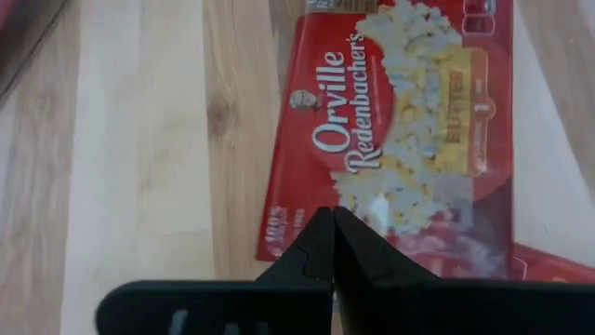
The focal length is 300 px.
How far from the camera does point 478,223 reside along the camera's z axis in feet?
0.434

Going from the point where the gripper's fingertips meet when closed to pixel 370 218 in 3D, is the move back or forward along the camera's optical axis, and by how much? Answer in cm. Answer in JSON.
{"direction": "forward", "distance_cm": 3.1}

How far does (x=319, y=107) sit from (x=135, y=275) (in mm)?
130

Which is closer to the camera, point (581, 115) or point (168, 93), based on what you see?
point (581, 115)

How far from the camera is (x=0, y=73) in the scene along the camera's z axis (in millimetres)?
199

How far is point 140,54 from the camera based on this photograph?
0.190 metres

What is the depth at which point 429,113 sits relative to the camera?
0.147m

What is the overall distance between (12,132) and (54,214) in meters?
0.070

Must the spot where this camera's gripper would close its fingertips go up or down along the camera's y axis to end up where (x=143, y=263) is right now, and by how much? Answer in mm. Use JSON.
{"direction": "down", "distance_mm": 31}

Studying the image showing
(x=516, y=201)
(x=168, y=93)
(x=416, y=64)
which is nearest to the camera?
(x=516, y=201)

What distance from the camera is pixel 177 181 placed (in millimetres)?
165

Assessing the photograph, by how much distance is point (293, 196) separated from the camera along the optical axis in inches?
5.83

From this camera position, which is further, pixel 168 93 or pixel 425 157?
pixel 168 93

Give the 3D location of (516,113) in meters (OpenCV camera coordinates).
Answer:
(0.103, -0.026, 0.141)

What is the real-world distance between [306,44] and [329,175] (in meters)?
0.076

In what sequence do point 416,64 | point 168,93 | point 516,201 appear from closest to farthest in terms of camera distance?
point 516,201 → point 416,64 → point 168,93

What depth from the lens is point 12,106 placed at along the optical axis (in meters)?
0.200

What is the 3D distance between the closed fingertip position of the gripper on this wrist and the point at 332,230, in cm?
2.5

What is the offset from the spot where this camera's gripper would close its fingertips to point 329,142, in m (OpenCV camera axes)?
(0.005, -0.032, 0.042)

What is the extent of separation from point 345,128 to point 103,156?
142 millimetres

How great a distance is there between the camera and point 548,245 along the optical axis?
126mm

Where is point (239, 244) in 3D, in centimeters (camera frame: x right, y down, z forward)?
(-2.9, 3.7, 15.0)

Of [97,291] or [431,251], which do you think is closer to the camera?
[431,251]

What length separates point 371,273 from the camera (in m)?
0.061

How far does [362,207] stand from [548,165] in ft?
0.278

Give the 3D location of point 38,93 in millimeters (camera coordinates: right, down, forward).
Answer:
(-173, -50, 198)

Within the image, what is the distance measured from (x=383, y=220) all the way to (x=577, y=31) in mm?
132
